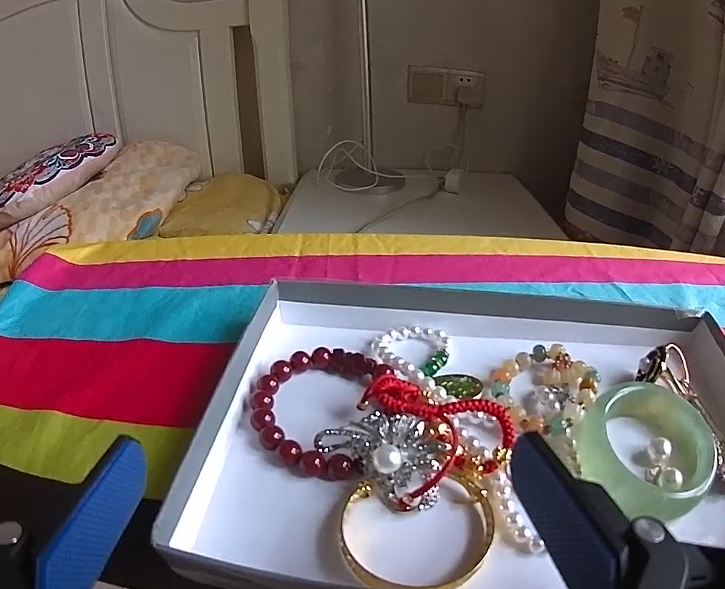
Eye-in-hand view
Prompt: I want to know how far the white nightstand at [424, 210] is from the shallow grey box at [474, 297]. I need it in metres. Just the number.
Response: 0.568

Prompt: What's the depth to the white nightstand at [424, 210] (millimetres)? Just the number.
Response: 793

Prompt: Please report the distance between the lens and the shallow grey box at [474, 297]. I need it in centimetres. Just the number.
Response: 25.0

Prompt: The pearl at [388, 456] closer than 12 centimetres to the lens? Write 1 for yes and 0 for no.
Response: 0

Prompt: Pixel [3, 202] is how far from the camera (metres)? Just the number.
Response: 0.625

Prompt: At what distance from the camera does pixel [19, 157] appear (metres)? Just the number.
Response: 0.940

